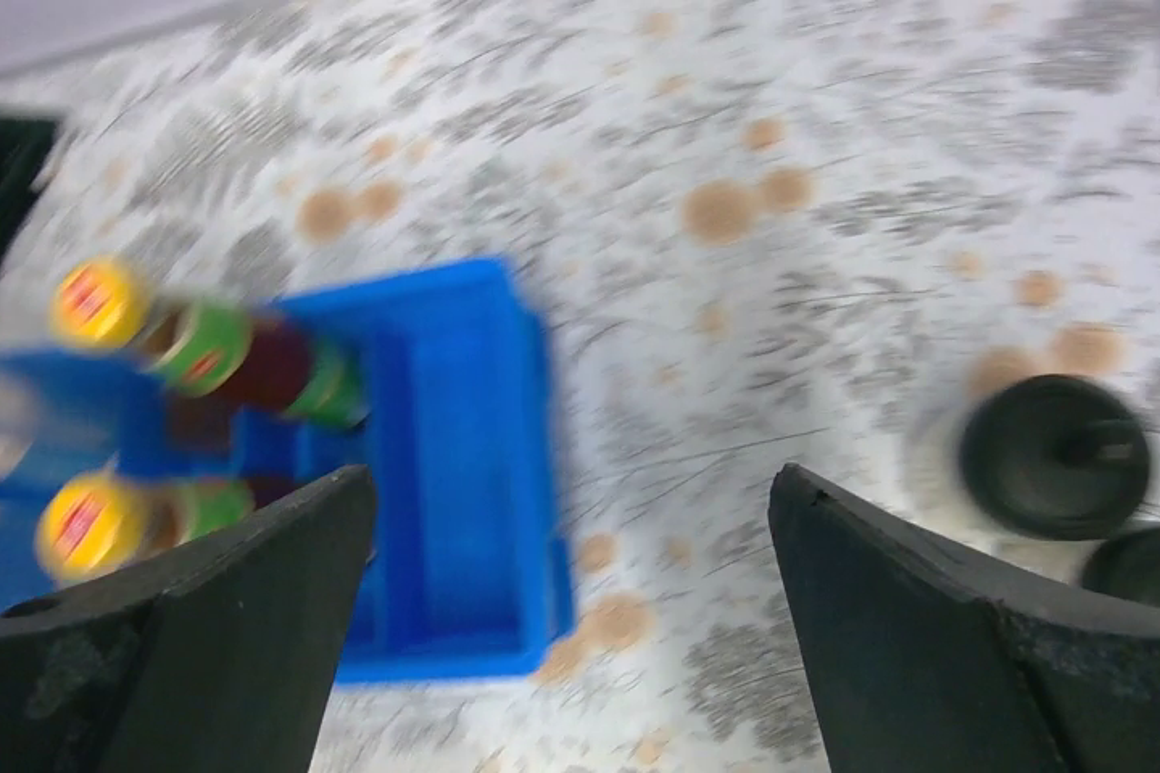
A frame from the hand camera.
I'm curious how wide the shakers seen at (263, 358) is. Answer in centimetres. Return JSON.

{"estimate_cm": 4.4}

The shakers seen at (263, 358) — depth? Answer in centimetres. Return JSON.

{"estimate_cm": 32.1}

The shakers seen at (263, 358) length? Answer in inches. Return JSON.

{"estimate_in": 6.2}

